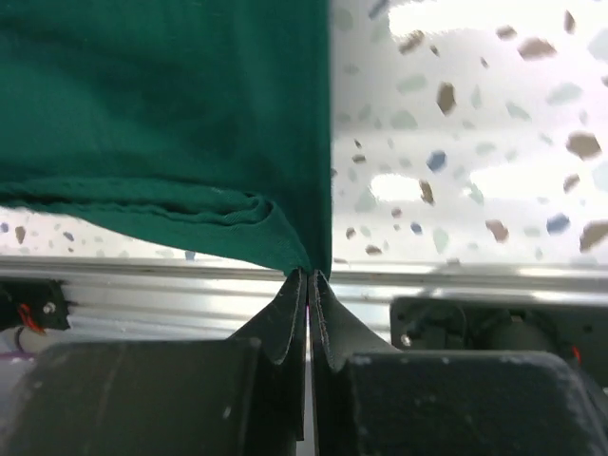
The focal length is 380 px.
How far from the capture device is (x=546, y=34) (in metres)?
0.239

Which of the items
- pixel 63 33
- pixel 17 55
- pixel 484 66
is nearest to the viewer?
pixel 484 66

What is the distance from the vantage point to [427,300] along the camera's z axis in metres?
0.324

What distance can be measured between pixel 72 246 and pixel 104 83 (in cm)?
20.7

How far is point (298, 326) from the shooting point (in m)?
0.091

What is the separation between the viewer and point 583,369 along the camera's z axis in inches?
11.84

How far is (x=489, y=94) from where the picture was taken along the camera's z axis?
260 mm

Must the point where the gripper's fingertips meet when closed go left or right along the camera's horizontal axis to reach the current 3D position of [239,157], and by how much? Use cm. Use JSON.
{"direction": "left", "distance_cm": 6.0}

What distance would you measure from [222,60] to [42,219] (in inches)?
12.20

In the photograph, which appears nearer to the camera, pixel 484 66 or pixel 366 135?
pixel 484 66

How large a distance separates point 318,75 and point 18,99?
306 mm

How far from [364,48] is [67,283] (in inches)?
17.21

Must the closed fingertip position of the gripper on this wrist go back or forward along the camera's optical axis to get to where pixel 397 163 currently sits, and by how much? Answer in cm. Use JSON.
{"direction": "forward", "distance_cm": 14.6}

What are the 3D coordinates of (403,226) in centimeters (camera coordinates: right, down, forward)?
(7.6, -0.6, 31.1)

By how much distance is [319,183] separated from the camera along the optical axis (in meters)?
0.309

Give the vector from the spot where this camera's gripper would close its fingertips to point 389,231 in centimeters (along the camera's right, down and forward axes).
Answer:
(6.8, -2.0, 16.7)

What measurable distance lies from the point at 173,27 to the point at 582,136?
31.4 centimetres

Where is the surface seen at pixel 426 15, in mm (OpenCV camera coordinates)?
(79, -150, 255)

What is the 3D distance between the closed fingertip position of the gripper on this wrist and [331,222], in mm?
177

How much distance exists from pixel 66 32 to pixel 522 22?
36.5 cm

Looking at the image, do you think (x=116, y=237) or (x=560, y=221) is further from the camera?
(x=116, y=237)

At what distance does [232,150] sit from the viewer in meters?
0.318

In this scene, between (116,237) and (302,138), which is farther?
(116,237)

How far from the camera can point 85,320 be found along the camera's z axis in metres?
0.474

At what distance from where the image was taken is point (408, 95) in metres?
0.276

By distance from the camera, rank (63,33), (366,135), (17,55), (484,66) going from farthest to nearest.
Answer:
(17,55)
(63,33)
(366,135)
(484,66)

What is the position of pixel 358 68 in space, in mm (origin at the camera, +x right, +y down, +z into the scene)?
(35, -124, 279)
